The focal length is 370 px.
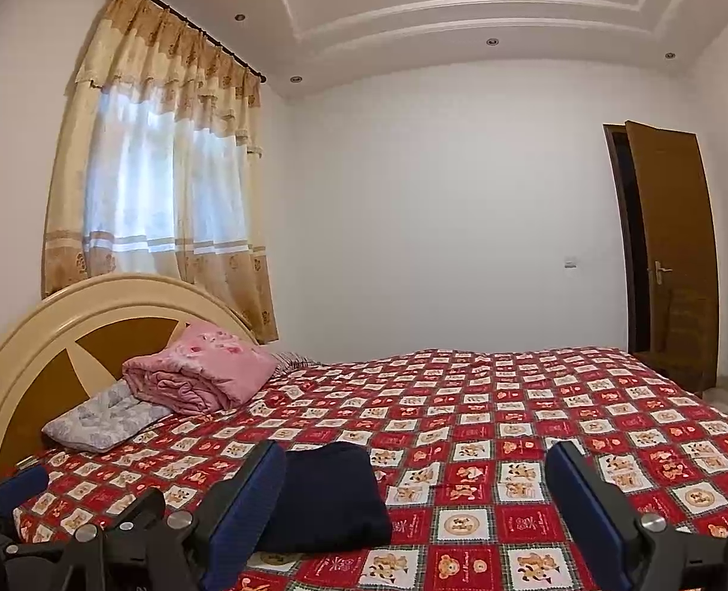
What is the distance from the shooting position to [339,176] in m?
2.578

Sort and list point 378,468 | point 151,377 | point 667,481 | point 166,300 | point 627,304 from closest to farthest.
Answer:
point 667,481
point 378,468
point 151,377
point 166,300
point 627,304

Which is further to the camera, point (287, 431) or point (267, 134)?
point (267, 134)

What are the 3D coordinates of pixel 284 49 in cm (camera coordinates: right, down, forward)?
(-62.0, -175.6, 216.2)

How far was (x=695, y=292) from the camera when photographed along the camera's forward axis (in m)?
1.692

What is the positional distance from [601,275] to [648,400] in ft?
5.247

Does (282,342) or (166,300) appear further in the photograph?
(282,342)

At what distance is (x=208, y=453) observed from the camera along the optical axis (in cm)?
77.3

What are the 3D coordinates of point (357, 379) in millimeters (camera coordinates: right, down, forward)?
(-29, 317, 1382)

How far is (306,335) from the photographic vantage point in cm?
260.7

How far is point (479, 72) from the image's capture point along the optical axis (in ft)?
7.584

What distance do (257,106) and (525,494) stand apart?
2.700 meters

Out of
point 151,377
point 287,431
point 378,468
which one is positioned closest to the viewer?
point 378,468

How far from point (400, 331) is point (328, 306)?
0.525m

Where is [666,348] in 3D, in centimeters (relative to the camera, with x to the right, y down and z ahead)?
(186.7, 26.8, 172.9)

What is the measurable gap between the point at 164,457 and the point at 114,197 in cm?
119.3

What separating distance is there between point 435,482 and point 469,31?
2.666 meters

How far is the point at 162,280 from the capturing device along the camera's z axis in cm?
150.4

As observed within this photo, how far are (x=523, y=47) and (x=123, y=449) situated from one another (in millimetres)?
3132

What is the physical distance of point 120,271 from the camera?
53.99 inches

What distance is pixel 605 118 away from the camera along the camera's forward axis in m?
2.045

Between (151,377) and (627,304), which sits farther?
(627,304)

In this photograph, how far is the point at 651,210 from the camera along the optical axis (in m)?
1.859
